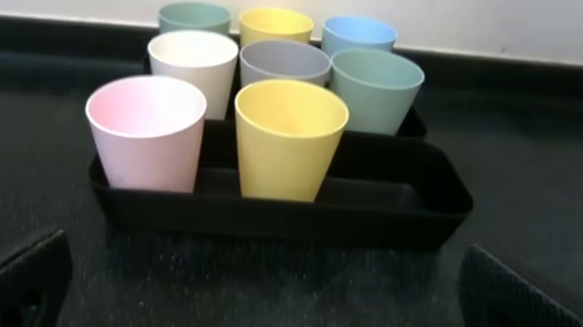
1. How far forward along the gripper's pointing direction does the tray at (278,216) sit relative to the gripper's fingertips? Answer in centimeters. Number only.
15.4
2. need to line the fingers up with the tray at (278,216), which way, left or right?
right
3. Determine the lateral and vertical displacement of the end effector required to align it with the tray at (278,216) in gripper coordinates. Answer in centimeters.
right: 1.3; down: 9.9
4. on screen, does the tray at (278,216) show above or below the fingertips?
above
